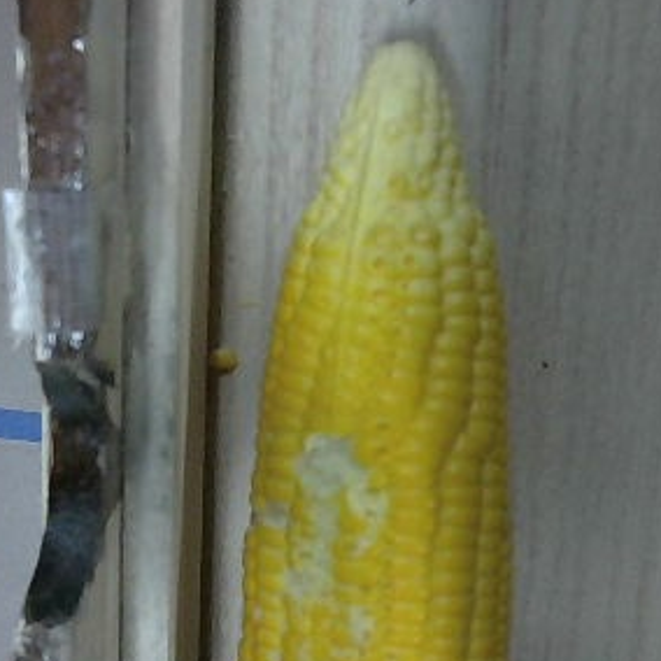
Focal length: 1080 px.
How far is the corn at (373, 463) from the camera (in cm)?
19.2
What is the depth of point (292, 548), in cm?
18.5
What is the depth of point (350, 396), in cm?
18.1
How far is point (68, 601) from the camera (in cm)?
16.8
